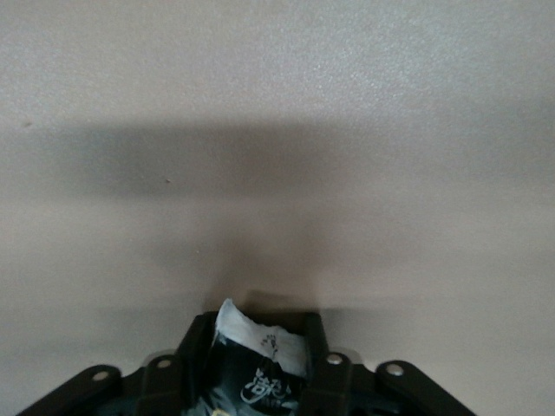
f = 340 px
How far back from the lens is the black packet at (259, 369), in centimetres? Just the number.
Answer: 12.6
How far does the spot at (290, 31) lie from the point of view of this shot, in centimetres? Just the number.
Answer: 11.2
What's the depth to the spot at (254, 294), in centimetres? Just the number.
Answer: 14.3
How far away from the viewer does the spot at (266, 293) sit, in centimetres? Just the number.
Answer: 14.3
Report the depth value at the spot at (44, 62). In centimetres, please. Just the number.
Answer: 11.8
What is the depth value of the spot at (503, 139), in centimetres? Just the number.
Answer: 11.9
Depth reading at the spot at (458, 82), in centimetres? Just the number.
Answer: 11.5
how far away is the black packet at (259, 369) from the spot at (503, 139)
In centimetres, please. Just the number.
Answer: 12.3
